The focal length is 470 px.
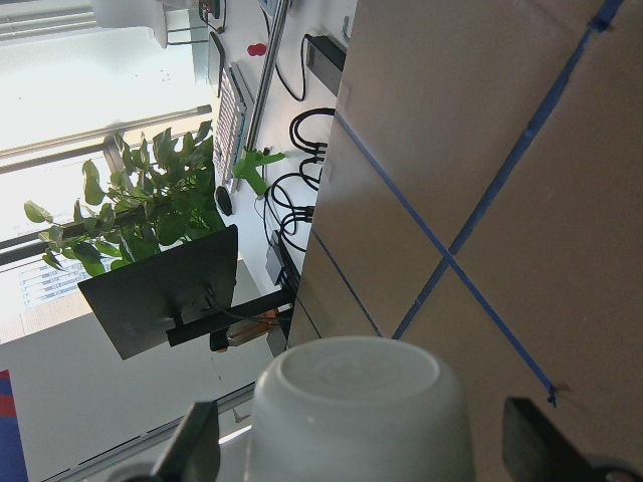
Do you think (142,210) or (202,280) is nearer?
(202,280)

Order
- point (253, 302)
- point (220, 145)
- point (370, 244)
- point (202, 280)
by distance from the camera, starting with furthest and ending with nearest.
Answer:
1. point (220, 145)
2. point (253, 302)
3. point (202, 280)
4. point (370, 244)

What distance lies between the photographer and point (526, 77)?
33.5 cm

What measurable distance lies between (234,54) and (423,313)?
0.766 m

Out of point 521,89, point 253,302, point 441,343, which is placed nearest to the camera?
point 521,89

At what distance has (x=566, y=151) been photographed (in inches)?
12.86

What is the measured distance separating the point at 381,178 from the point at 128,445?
104.3 cm

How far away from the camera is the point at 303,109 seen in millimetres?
831

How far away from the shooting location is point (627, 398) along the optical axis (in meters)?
0.348

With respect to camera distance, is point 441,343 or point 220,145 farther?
point 220,145

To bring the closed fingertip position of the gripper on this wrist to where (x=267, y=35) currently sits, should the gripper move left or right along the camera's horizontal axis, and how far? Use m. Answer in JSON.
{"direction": "left", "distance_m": 0.115}

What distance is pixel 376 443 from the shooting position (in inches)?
4.93

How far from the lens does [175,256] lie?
0.933m

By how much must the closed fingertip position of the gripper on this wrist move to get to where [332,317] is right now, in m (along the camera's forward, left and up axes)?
(0.673, -0.003, -0.079)

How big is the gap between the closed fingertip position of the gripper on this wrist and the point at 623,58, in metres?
0.260

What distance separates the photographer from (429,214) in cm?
48.7

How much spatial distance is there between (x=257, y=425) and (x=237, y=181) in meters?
1.248

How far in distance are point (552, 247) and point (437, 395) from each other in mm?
276

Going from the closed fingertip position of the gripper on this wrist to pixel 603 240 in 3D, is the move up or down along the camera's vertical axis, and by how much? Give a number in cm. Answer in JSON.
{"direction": "up", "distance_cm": 5.8}

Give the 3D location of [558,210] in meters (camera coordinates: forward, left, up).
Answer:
(0.348, -0.175, 0.023)

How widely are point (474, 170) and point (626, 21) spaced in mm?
163

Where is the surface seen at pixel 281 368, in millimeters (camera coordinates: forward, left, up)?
(141, 13, -38)

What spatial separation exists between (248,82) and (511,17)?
77.4cm

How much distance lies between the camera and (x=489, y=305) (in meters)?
0.450

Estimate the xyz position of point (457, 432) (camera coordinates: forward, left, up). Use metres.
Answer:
(0.145, -0.042, -0.060)

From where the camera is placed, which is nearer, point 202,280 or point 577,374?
point 577,374

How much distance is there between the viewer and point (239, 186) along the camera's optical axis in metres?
1.359
